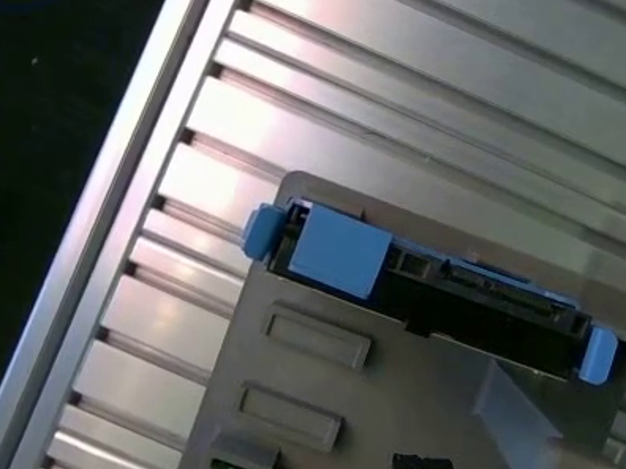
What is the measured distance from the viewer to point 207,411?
34.7cm

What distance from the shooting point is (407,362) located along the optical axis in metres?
0.336

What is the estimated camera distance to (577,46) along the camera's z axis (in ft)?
1.082

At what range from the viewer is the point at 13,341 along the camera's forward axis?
1219 millimetres

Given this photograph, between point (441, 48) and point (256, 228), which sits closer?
point (256, 228)

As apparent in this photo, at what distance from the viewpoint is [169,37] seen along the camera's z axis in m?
0.350

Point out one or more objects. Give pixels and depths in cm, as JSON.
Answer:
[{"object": "disk", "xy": [432, 283], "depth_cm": 18.7}]

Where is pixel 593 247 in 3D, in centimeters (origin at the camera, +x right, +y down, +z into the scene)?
(15.6, 0.7, 33.2)

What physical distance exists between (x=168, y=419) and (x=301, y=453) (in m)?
0.077

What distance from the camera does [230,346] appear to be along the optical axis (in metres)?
0.344

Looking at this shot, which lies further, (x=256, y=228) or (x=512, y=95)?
(x=512, y=95)

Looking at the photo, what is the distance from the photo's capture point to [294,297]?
339 millimetres

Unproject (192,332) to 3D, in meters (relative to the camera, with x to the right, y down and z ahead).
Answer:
(-0.066, 0.054, 0.356)

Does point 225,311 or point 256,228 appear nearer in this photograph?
point 256,228

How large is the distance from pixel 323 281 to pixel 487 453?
0.670ft

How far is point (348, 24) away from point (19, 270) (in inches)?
41.31

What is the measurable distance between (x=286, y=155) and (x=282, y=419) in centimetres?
14.2

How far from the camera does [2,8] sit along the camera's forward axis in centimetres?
120.5
